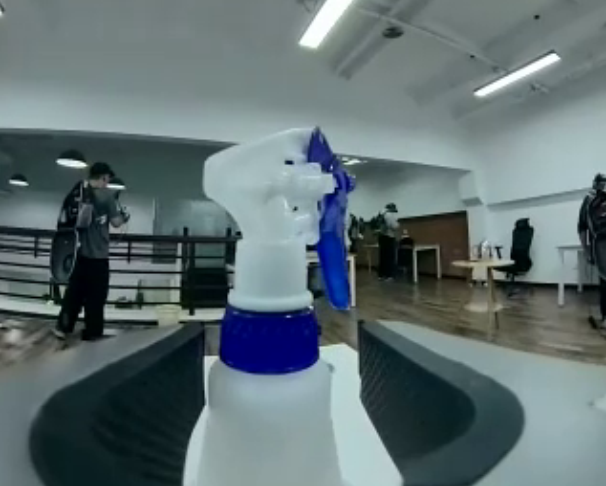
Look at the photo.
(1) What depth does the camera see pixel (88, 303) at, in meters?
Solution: 2.241
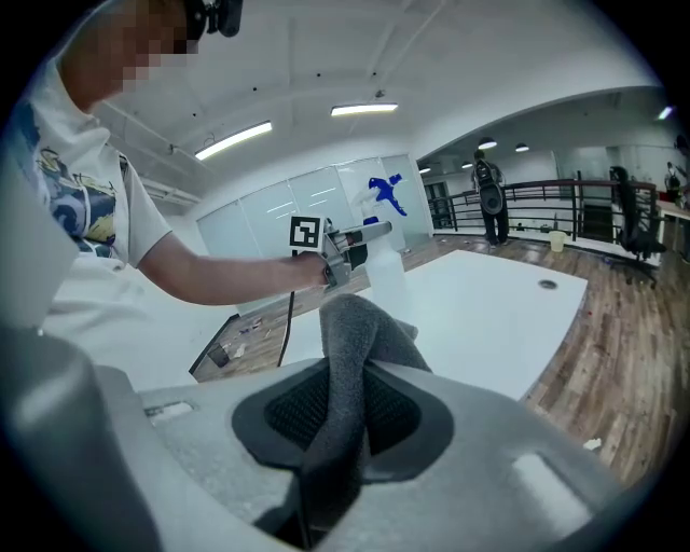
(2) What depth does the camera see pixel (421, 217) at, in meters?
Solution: 4.053
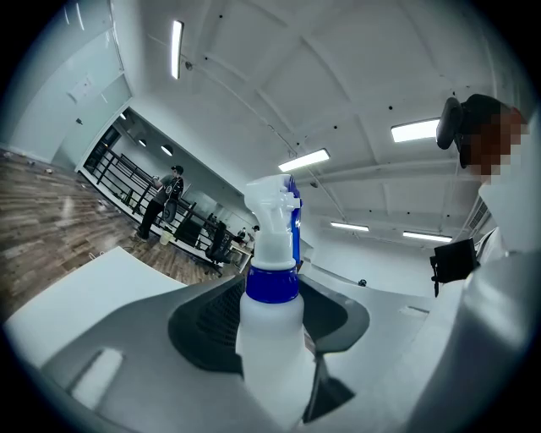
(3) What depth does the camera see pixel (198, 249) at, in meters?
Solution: 3.452
